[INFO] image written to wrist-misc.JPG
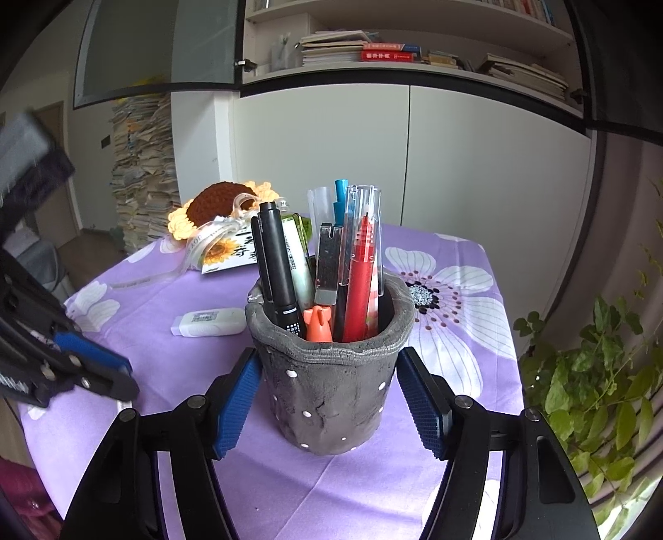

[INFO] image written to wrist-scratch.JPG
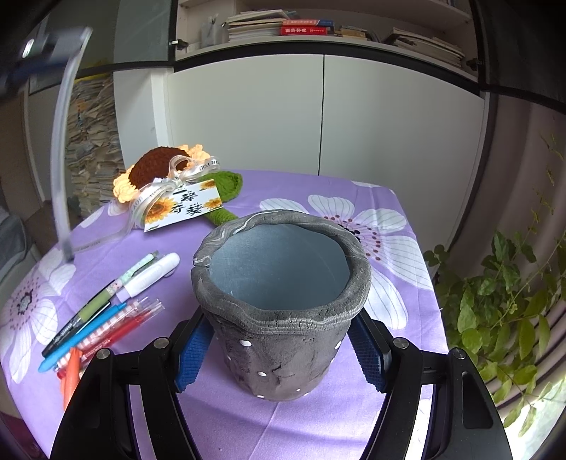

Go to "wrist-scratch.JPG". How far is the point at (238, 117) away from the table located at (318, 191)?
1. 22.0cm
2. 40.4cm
2. 40.4cm
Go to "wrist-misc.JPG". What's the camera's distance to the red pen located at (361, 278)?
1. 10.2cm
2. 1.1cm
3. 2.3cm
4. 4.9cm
1. 10.2cm
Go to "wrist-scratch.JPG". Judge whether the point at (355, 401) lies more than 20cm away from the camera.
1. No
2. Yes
1. No
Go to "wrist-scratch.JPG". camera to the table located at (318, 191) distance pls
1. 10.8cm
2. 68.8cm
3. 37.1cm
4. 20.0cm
3. 37.1cm
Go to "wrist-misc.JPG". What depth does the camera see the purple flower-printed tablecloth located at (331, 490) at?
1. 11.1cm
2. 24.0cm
1. 11.1cm
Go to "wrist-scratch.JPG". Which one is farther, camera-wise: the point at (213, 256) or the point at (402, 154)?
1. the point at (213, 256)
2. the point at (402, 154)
2. the point at (402, 154)
